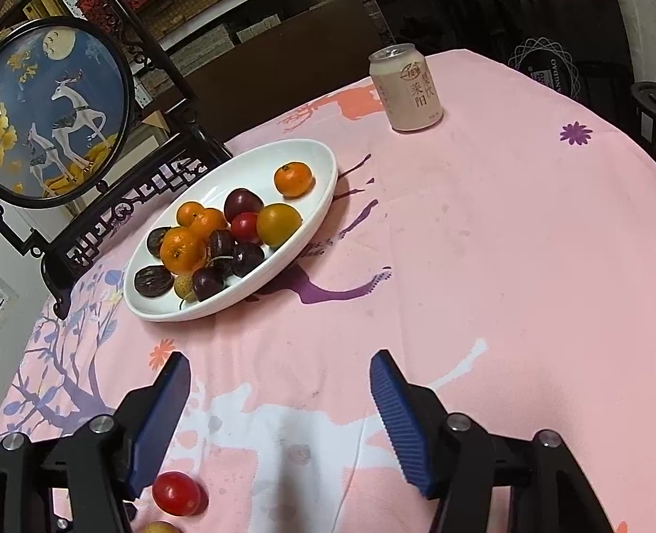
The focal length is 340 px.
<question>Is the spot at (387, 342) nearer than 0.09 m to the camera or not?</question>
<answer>No.</answer>
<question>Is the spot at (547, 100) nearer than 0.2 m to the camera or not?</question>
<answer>No.</answer>
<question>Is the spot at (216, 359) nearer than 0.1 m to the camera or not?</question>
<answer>No.</answer>
